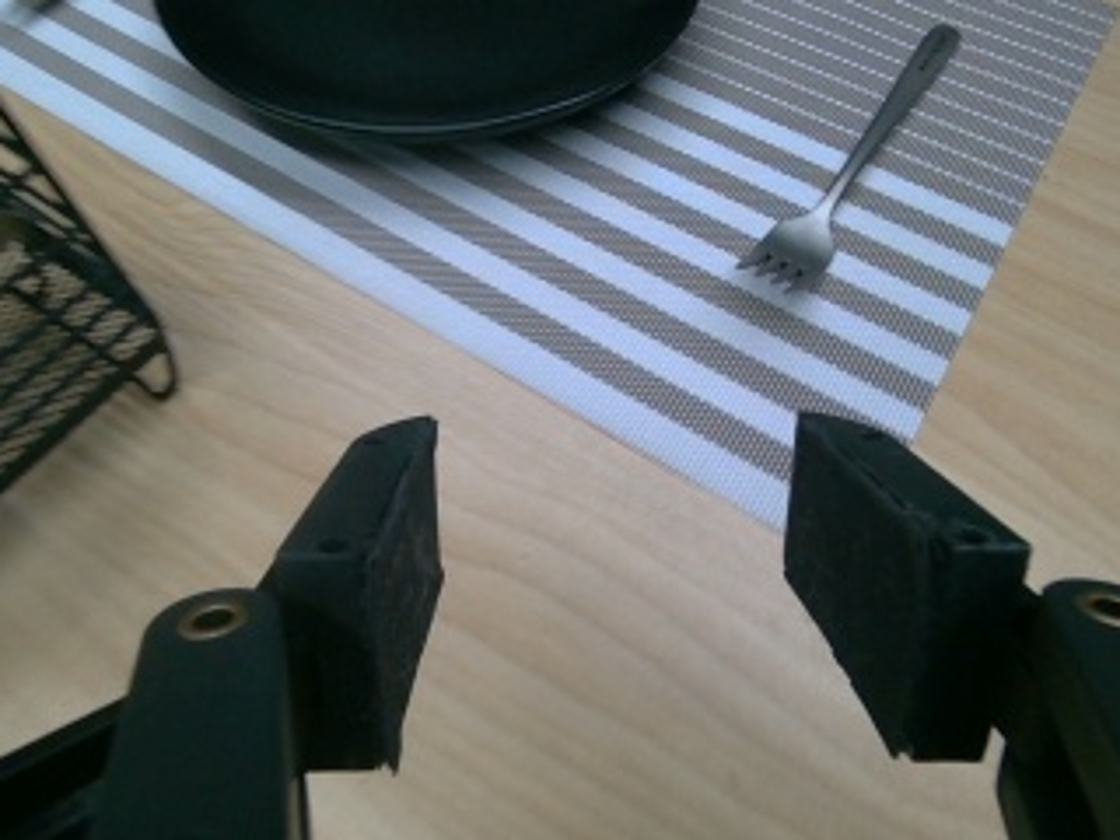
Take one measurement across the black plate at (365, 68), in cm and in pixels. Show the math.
Physical size ≈ 15.2 cm
Edge pixels: (201, 70), (642, 70)
Size in the image = 642 - 201 = 441 px
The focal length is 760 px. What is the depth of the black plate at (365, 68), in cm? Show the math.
Distance from the camera = focal length · physical size / size in the image = 760 · 15.2 / 441 = 26.2 cm
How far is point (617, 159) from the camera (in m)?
0.277
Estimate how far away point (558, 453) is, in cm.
22.2
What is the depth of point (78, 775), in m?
0.063
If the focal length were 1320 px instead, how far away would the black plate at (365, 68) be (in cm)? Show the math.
Distance from the camera = focal length · physical size / size in the image = 1320 · 15.2 / 441 = 45.5 cm
